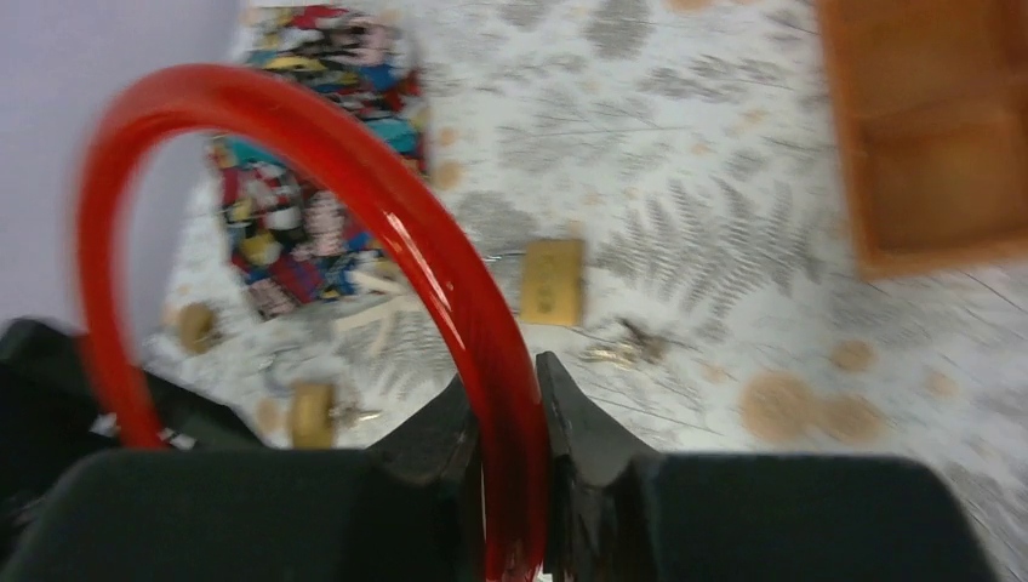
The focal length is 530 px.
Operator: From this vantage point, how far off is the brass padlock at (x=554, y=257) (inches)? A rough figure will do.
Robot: around 16 in
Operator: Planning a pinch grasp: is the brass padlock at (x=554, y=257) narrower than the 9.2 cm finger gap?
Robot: yes
